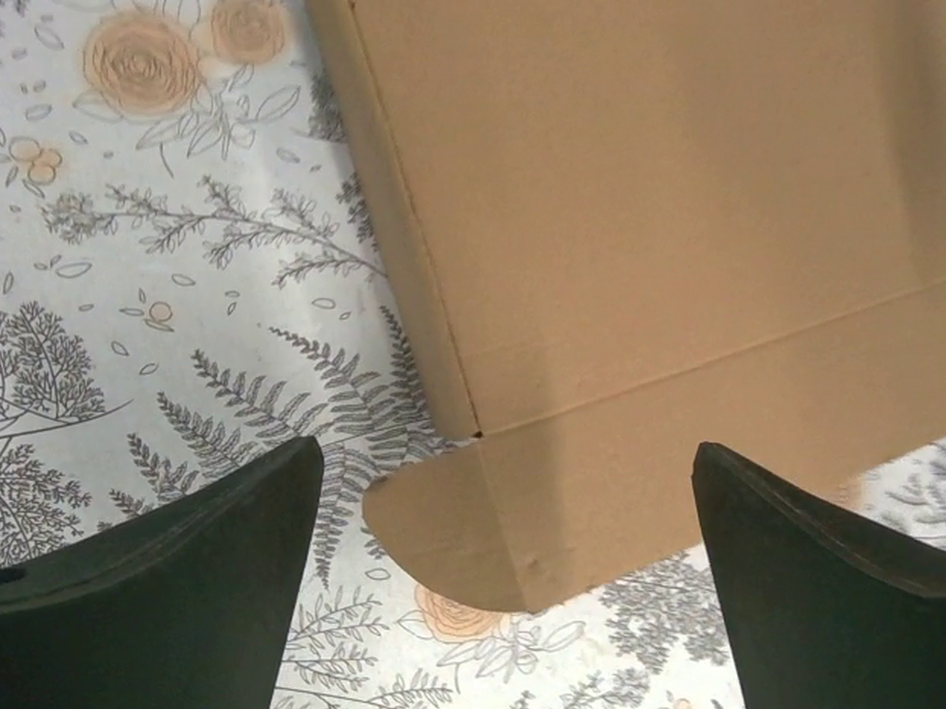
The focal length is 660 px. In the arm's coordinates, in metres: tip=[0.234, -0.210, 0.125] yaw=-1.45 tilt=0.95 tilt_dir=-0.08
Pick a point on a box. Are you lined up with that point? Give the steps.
Box: at (694, 197)
Spot straight below the gripper: (458, 440)
Gap right in the picture ≈ 0.084 m
Gap up in the picture ≈ 0.086 m
Picture right, in the arm's axes = (cos(yaw), sin(yaw)) = (cos(-1.45), sin(-1.45)) = (0.121, -0.993)
Picture up, in the arm's axes = (-sin(yaw), cos(yaw)) = (0.993, 0.121)
Move = gap right × picture right + gap up × picture up = 0.084 × (0.121, -0.993) + 0.086 × (0.993, 0.121) = (0.096, -0.073) m
Goal = tip + move = (0.234, -0.210) + (0.096, -0.073) = (0.330, -0.283) m
Length of the move = √(0.096² + (-0.073)²) = 0.121 m
Lined up (within 0.02 m)? 0.121 ≥ 0.02, so no
